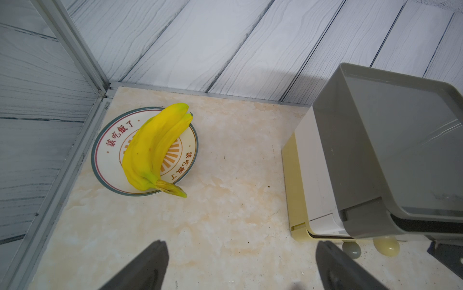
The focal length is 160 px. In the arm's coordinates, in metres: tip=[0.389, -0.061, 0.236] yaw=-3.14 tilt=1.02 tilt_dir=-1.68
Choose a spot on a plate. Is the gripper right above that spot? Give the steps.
Plate: pixel (116, 135)
Going straight down, the gripper lands at: (215, 254)
Error right in the image ≈ -0.224 m
Error up in the image ≈ 0.202 m
Image right, in the arm's axes = (cos(yaw), sin(yaw)) = (cos(-3.14), sin(-3.14)) = (-1.000, -0.002)
Image up, in the arm's axes = (-sin(yaw), cos(yaw)) = (0.002, -1.000)
Move = error right * image right + error up * image up = -0.224 * (-1.000, -0.002) + 0.202 * (0.002, -1.000) = (0.224, -0.202) m
New position = tip + move = (0.389, -0.061) + (0.224, -0.202) = (0.613, -0.263) m
Distance to move = sqrt(0.224^2 + (-0.202)^2) = 0.302 m
Lined up (within 0.02 m)? 0.302 >= 0.02, so no
